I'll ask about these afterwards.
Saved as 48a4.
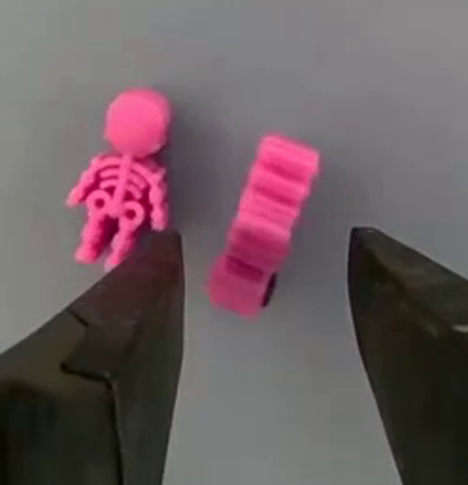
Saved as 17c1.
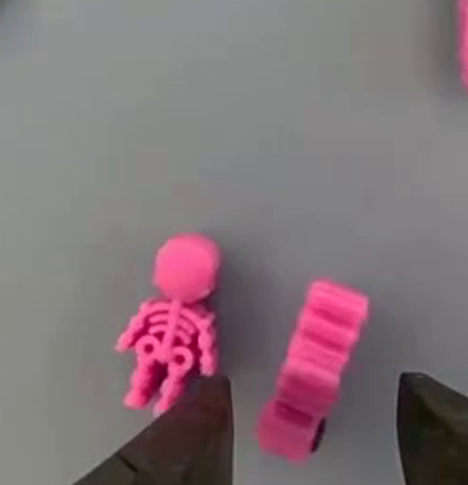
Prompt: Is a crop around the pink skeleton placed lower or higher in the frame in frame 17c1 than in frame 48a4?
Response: Lower.

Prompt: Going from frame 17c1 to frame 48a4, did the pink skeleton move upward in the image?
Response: Yes.

